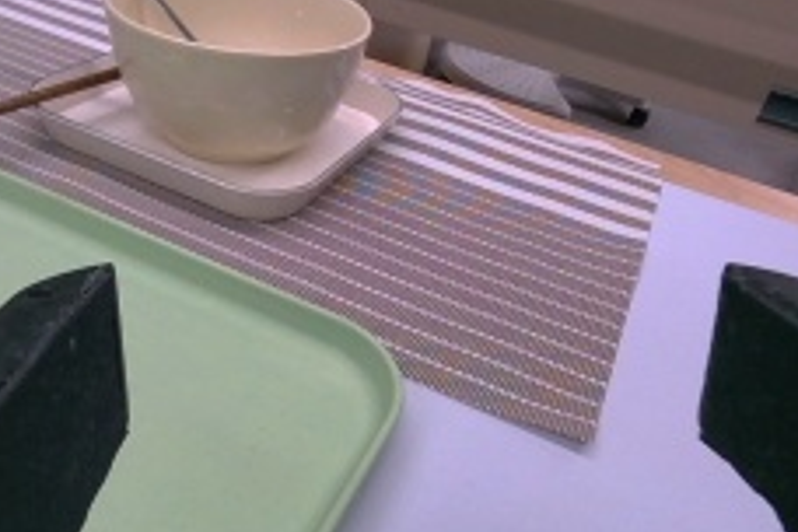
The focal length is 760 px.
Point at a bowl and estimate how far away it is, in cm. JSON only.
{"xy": [239, 92], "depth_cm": 31.3}
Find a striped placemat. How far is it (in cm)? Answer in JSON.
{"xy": [470, 243], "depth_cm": 34.0}
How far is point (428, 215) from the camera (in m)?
0.352
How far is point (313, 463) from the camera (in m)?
0.222
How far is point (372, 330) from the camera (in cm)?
27.8
